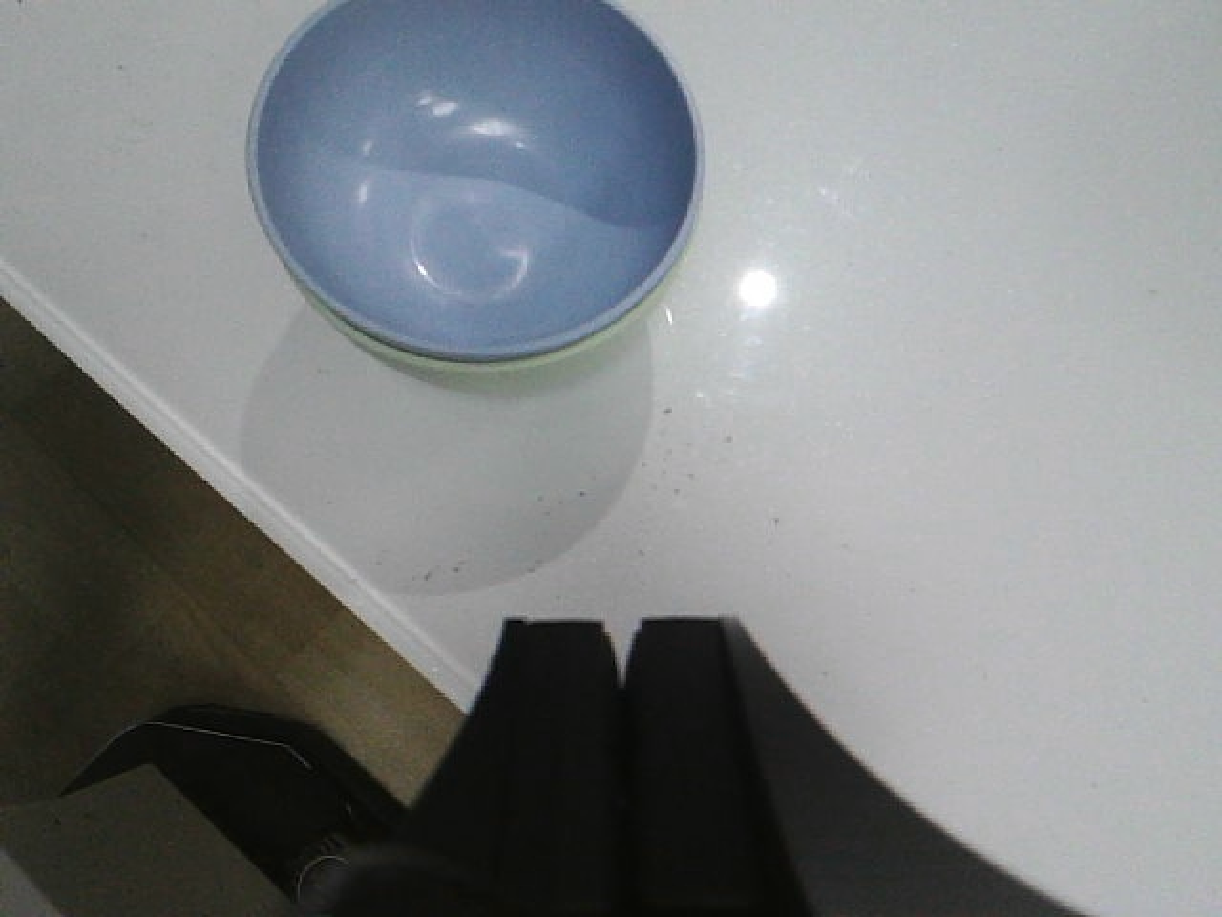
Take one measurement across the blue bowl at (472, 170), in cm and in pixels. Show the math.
True span ≈ 13.2 cm
Edge pixels: (251, 181), (697, 181)
Span in pixels = 697 − 251 = 446 px
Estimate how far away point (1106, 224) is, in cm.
36.7
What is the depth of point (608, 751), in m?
0.09
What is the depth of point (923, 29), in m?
0.41
